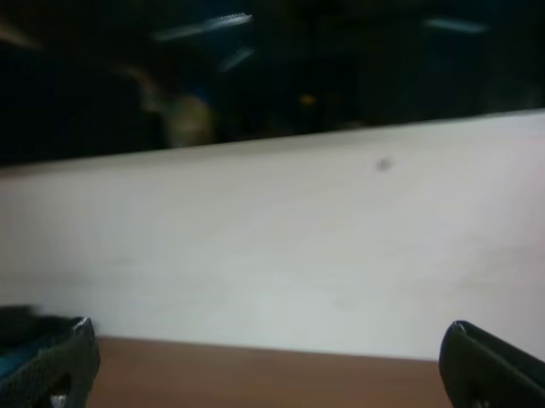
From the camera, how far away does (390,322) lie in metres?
0.63

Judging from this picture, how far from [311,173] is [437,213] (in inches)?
8.33

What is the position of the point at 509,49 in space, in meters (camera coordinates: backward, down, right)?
(-0.551, -0.233, 0.356)

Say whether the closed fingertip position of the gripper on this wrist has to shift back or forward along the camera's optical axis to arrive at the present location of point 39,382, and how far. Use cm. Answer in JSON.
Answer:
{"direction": "back", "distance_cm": 2.4}

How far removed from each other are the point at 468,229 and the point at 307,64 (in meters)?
0.38

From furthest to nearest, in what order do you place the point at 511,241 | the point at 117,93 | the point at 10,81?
the point at 10,81 > the point at 117,93 > the point at 511,241

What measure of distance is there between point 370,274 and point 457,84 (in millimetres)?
335

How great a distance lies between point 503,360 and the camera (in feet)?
0.24

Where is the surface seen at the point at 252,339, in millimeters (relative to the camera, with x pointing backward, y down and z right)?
(-708, 261, -38)

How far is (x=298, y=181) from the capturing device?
641 mm

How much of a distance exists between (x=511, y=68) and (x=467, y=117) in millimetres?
91

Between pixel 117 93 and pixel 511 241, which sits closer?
pixel 511 241

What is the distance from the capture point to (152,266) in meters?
0.75

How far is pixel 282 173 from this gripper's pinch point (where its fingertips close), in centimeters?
55.9

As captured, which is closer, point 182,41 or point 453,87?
point 453,87

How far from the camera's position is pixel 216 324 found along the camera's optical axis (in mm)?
725

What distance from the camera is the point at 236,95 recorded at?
0.67m

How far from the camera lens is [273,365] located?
2.090 feet

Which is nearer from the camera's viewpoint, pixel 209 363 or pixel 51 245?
pixel 209 363

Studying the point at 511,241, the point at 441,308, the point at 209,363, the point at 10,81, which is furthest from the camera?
the point at 10,81

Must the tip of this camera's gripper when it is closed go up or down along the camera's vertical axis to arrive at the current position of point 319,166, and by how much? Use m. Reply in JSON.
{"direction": "up", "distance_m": 0.099}

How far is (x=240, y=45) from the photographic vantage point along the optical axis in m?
0.66

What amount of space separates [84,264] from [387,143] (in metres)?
0.67

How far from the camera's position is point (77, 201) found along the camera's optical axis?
0.77 metres

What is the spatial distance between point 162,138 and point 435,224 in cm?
52.1

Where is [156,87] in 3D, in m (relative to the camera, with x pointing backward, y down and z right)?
(-0.715, -0.227, -0.227)

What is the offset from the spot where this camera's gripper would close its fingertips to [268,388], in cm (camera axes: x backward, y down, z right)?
(-48.2, 25.5, -0.5)
